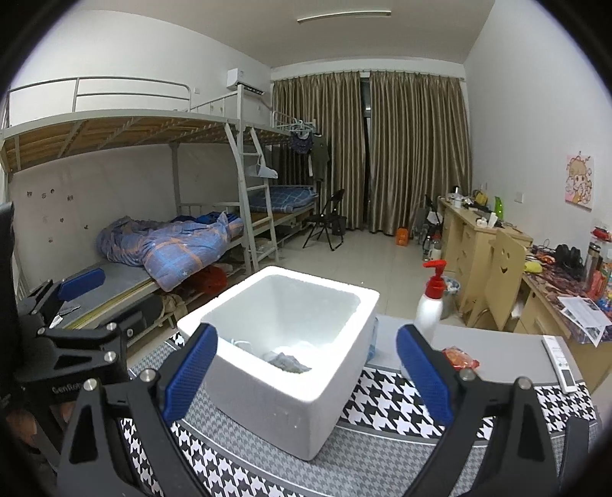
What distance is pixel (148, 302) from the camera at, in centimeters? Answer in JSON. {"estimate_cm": 13.0}
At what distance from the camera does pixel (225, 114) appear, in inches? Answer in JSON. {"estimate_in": 105.5}
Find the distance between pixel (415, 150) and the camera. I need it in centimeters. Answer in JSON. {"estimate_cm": 304.0}
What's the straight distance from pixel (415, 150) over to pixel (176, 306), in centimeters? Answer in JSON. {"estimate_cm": 365.5}
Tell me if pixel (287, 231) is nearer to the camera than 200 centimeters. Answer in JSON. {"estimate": false}
